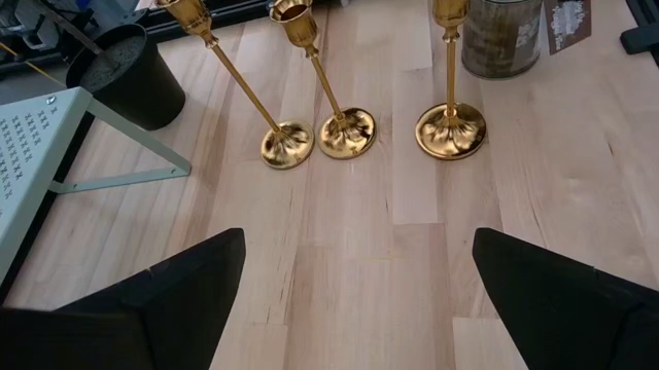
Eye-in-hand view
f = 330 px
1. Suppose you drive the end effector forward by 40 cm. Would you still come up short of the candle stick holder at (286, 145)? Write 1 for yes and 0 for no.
0
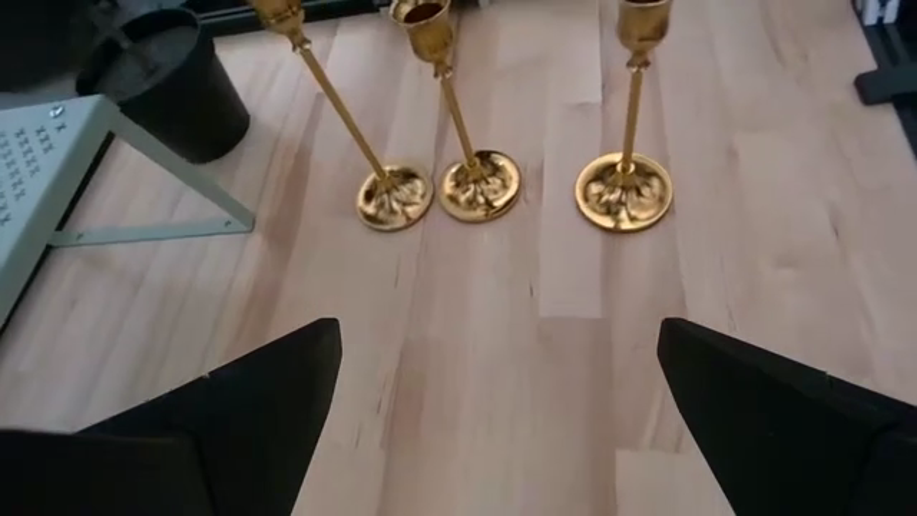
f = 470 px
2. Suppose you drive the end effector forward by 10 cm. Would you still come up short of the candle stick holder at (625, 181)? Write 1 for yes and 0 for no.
1
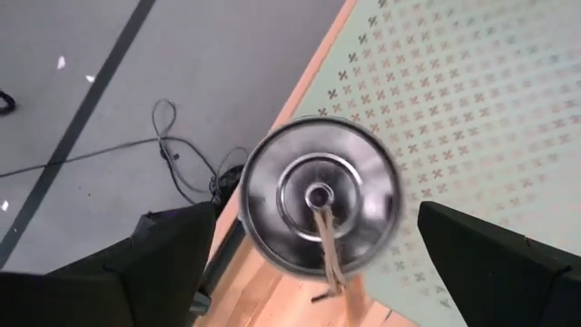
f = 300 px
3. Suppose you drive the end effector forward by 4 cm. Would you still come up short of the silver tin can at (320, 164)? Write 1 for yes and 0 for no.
0
